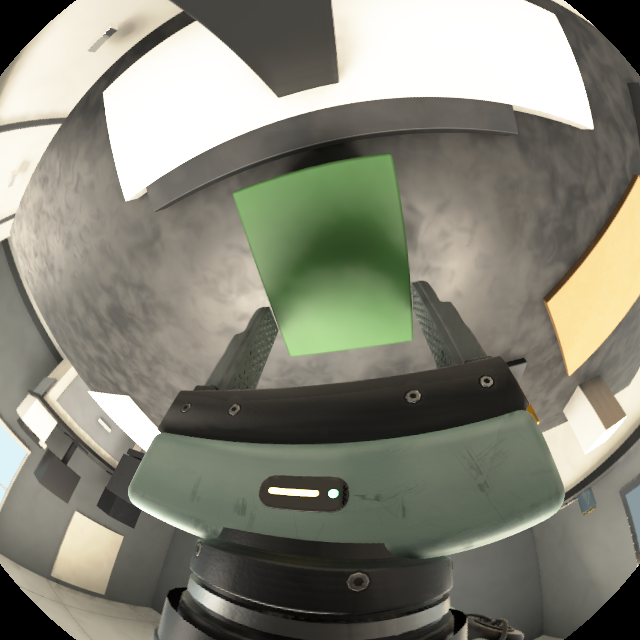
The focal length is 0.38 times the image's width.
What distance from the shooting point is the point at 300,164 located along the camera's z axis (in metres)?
0.18

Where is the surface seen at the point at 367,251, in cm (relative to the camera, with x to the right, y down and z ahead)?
(2.6, -3.8, 13.0)

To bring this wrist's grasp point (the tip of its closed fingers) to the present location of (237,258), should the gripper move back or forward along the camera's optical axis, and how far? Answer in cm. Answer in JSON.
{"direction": "forward", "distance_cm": 8.2}

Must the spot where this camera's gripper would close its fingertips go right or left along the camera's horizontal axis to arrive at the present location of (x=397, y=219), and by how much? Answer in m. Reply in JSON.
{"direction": "right", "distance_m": 0.028}

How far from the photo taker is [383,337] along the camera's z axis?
159 millimetres

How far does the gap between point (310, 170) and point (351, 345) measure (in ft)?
0.37

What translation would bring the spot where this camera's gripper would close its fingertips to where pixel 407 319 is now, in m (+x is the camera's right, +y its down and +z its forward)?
(0.043, 0.008, -0.002)

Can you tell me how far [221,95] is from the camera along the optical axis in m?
0.13

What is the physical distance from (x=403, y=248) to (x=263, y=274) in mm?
84

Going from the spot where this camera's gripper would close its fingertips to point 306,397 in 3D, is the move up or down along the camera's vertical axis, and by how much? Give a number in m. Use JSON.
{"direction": "down", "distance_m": 0.029}

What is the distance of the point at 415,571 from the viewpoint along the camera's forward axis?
0.86 inches

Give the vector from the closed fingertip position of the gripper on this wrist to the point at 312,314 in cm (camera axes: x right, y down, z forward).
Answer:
(-1.8, 0.4, 0.3)

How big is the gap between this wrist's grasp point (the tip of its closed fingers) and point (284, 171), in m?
0.14

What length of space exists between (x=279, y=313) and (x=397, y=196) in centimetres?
10.1

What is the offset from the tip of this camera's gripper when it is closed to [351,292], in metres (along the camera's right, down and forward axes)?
(0.006, -0.009, -0.008)

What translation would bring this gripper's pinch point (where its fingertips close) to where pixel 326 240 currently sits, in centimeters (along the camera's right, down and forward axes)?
(-1.0, -3.6, -2.3)

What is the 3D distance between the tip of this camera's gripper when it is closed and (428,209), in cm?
13.1

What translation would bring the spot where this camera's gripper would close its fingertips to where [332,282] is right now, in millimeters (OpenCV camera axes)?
(-6, -14, -10)

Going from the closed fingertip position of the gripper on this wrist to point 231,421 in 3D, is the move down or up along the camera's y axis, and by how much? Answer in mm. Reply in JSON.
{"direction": "down", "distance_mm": 37}

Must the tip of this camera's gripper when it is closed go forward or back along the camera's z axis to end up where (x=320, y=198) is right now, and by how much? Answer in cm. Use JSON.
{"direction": "back", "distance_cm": 3.5}
